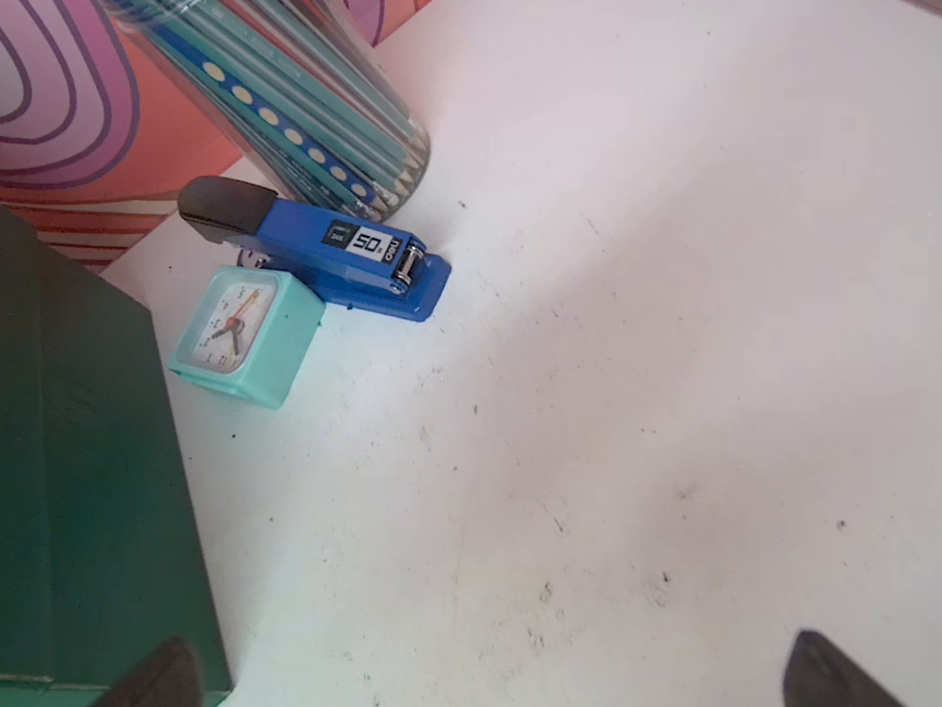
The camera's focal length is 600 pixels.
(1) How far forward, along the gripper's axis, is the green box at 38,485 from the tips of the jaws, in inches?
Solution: About 4.4 inches along the axis.
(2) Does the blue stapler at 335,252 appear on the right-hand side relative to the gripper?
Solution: No.
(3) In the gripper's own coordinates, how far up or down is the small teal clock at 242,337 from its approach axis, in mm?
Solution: Go 51 millimeters down.
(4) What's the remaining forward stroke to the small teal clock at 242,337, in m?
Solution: About 0.201 meters.
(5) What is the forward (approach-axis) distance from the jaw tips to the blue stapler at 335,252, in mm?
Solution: About 203 millimeters along the axis.
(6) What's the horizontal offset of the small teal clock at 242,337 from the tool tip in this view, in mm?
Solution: Best guess: 129 millimeters to the left.
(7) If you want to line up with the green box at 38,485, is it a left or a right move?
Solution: Left, that's it.
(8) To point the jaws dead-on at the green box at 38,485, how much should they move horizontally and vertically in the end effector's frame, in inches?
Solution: It's 6.7 inches to the left and 2.4 inches down.
